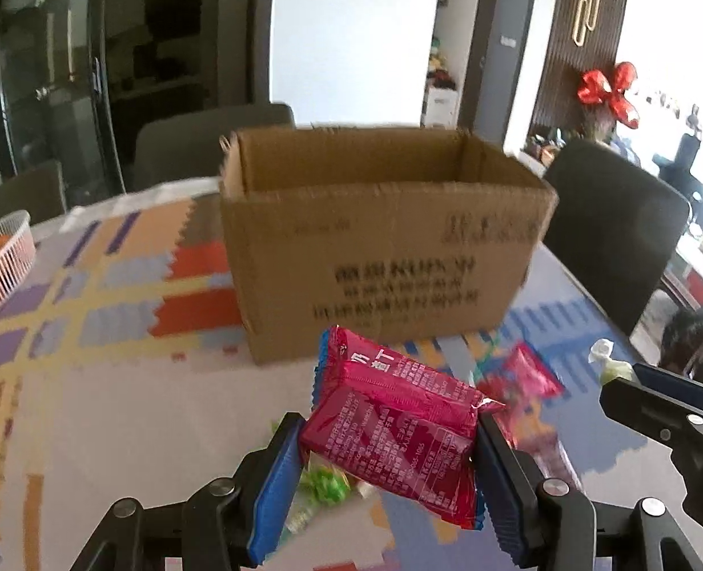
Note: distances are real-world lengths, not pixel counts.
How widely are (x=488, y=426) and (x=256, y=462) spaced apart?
0.226 feet

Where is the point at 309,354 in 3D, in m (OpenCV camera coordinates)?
(-0.034, 0.055, 0.280)

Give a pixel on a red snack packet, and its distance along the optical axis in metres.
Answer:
(392, 423), 0.102 metres

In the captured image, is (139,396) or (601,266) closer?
(139,396)

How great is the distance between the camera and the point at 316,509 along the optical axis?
0.19 meters

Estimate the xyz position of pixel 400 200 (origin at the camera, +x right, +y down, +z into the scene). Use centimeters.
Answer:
(2.8, -5.1, 20.2)

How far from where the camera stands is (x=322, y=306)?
0.810 feet

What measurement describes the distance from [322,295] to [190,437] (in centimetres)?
14.6

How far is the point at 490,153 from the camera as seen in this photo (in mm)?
301

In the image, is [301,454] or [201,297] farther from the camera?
[201,297]

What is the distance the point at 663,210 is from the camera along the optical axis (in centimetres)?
49.0

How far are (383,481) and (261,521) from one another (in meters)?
0.04

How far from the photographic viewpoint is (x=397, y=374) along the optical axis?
114 millimetres

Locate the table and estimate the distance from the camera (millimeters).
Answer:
[106,427], 222 millimeters

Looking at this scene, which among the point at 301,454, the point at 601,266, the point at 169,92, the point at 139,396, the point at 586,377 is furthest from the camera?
the point at 169,92

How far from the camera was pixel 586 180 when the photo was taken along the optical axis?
0.65m

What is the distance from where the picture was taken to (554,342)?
30.8 centimetres

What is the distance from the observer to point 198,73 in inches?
101.92

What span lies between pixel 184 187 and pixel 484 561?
0.68m
